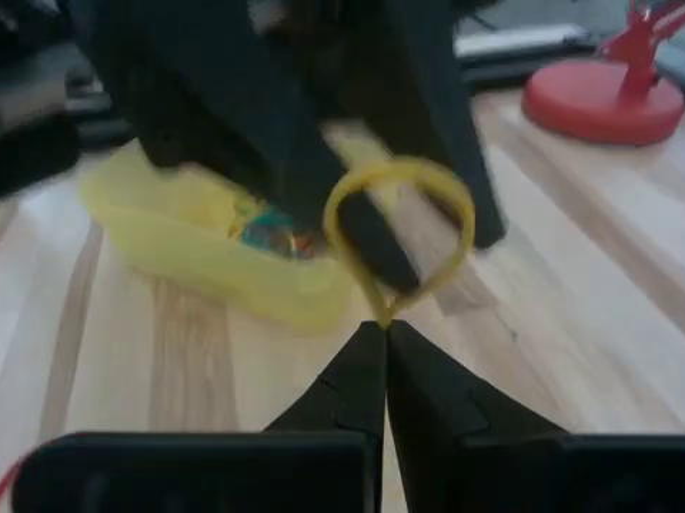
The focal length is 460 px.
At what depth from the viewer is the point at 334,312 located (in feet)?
0.928

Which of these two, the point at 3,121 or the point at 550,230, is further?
the point at 550,230

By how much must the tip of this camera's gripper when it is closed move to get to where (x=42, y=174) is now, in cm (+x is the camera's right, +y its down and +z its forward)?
(-9.1, -4.1, 1.4)

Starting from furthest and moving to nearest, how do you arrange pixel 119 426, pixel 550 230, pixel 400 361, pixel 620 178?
pixel 620 178
pixel 550 230
pixel 119 426
pixel 400 361

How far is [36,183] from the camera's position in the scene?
124 mm

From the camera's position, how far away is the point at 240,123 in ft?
0.299

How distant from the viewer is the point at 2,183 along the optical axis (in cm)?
11.9

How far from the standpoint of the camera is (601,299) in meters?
0.296

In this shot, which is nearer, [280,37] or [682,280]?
[280,37]

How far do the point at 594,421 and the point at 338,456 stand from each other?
249mm

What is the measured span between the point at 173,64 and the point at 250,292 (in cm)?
20.8

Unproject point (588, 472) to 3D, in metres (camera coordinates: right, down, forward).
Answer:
(0.019, 0.017, 0.036)

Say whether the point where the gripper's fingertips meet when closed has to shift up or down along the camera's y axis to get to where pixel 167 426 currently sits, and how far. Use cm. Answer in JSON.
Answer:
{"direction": "down", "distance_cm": 7.0}

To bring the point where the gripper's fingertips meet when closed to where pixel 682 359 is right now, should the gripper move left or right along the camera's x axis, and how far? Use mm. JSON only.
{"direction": "right", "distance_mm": 183}

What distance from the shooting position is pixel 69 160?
0.414 feet

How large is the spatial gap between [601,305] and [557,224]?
82mm

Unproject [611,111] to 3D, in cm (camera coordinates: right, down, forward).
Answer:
(25.1, -13.5, 43.2)

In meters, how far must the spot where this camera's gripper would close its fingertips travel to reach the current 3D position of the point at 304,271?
0.144

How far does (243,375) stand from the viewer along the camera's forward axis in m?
0.263

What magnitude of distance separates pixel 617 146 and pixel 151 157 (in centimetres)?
44.7

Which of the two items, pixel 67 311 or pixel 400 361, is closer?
pixel 400 361

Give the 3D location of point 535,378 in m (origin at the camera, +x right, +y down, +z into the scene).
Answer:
(0.107, 0.068, 0.256)

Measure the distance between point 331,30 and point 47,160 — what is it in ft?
0.277

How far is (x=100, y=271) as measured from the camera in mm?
329

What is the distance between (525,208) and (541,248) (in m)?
0.047

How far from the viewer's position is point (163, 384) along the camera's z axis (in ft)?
0.853

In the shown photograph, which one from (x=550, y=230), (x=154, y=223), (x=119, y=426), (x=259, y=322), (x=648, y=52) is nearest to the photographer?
(x=119, y=426)
